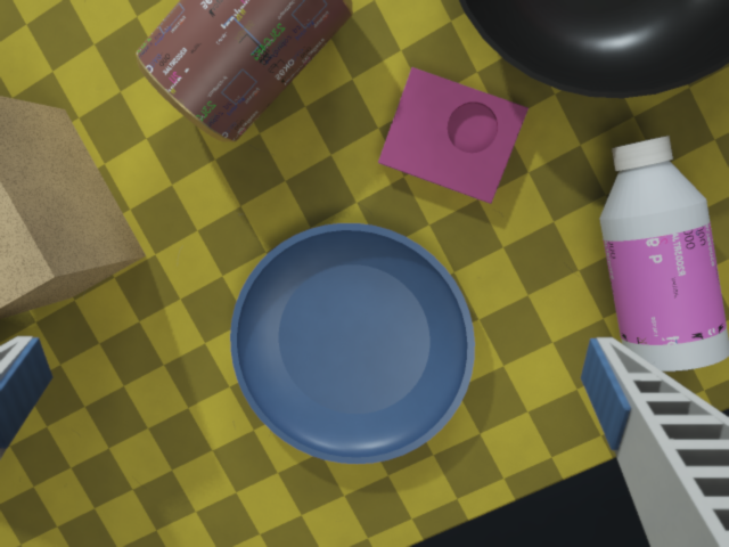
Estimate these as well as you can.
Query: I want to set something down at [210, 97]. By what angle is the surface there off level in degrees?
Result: 34°
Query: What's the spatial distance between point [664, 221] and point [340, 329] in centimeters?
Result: 20.6 cm
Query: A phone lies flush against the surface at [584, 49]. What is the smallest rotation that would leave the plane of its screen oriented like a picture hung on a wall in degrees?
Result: 58°
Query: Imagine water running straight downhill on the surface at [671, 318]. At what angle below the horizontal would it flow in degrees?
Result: 15°
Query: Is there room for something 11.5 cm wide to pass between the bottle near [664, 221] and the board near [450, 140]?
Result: No
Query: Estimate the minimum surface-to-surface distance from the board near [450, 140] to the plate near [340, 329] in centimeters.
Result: 3.7 cm
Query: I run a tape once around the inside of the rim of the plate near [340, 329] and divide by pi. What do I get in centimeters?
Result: 15.0 cm
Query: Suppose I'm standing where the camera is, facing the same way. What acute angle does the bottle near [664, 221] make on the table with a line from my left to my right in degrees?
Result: 77°
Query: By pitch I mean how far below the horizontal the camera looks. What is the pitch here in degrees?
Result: 80°
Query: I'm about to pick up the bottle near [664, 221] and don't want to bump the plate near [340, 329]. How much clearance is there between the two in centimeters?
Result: 8.5 cm
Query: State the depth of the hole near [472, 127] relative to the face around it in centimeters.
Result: 0.6 cm
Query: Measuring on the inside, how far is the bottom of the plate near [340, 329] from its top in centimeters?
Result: 1.6 cm
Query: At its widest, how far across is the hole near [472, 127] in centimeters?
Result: 3.0 cm
